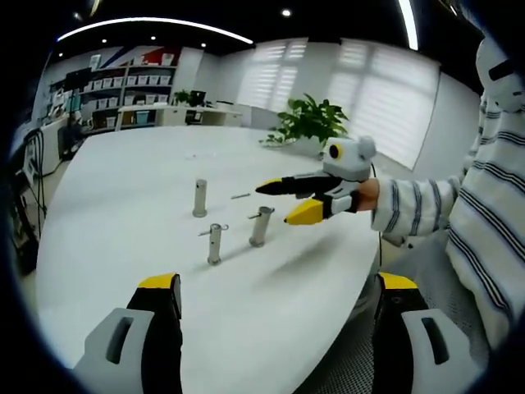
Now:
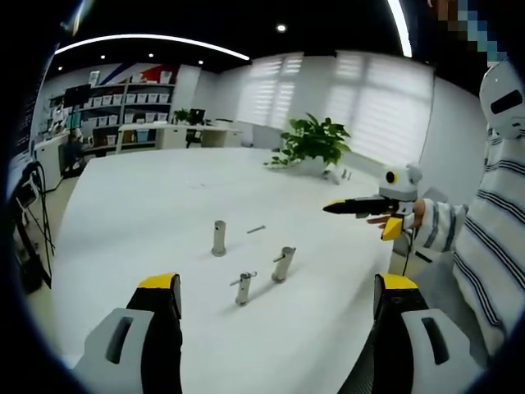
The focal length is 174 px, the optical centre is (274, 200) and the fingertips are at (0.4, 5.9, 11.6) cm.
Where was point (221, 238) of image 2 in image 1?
[201, 197]
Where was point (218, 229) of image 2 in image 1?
[199, 187]
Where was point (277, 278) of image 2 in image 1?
[255, 242]
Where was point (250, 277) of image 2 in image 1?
[221, 229]
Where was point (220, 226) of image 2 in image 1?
[201, 184]
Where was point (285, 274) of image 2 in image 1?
[263, 238]
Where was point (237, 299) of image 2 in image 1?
[209, 258]
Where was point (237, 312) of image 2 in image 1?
[208, 271]
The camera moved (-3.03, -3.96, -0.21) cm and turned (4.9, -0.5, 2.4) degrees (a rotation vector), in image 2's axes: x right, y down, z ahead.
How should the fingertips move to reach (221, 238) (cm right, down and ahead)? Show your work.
Same point in image 1: (201, 197)
Lens distortion: too large to triangulate
Depth ≈ 27.8 cm
Right of the camera ≈ -8.9 cm
Down from the camera ≈ 6.3 cm
Offset = (right, down, depth) − fingertips = (-8.9, 6.3, 27.8) − (0.4, 5.9, 11.6) = (-9.3, 0.4, 16.2) cm
Between the fingers? no
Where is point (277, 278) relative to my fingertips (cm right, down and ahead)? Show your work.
Same point in image 1: (255, 242)
Lens distortion: too large to triangulate
Depth ≈ 26.4 cm
Right of the camera ≈ 0.6 cm
Down from the camera ≈ 12.7 cm
Offset = (right, down, depth) − fingertips = (0.6, 12.7, 26.4) − (0.4, 5.9, 11.6) = (0.2, 6.8, 14.8) cm
Between the fingers? no
